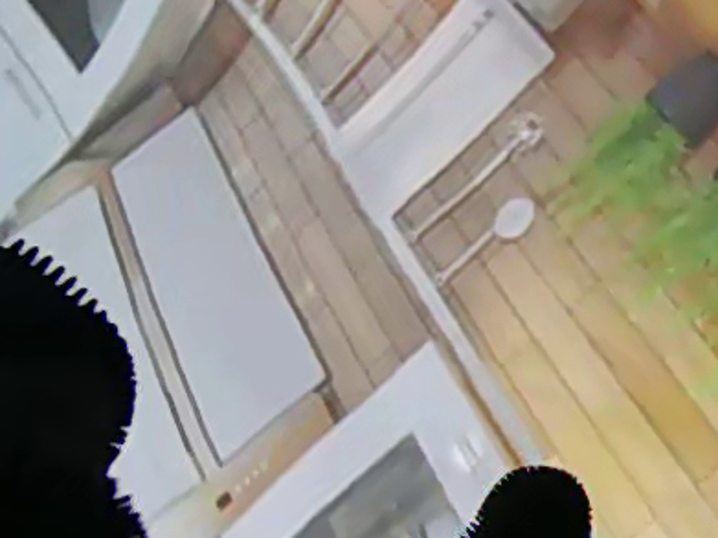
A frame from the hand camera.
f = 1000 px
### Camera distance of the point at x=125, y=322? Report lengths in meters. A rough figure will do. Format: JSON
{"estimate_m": 0.90}

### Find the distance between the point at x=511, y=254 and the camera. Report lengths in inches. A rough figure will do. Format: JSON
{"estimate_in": 26}

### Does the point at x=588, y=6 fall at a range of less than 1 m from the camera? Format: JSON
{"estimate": true}

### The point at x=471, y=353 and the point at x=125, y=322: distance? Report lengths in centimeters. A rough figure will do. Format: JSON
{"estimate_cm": 35}

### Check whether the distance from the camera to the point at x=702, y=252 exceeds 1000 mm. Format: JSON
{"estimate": false}

